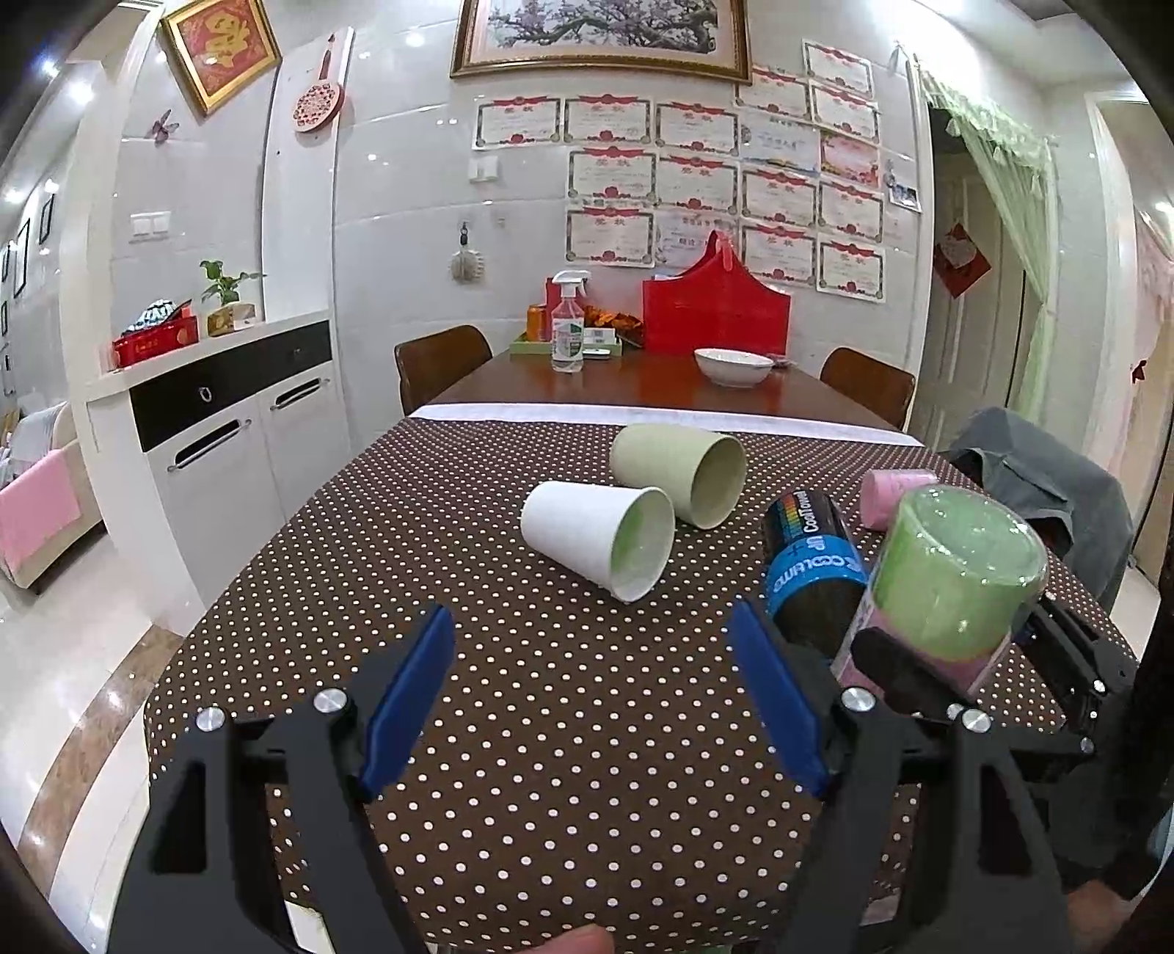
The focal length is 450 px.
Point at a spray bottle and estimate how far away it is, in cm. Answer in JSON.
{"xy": [567, 331], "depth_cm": 88.2}
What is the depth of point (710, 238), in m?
1.193
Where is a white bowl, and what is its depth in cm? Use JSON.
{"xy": [734, 364], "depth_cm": 81.7}
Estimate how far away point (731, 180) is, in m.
1.119
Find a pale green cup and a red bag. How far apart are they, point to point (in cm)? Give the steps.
Pale green cup: at (679, 470), depth: about 34.0 cm
Red bag: at (716, 309), depth: about 113.1 cm
Difference in the image plane: about 55.6 cm
Depth difference = 113.1 - 34.0 = 79.1 cm
Distance = sqrt(difference in the image plane^2 + depth difference^2) = sqrt(55.6^2 + 79.1^2) = 96.7 cm
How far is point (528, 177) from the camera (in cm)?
114.9
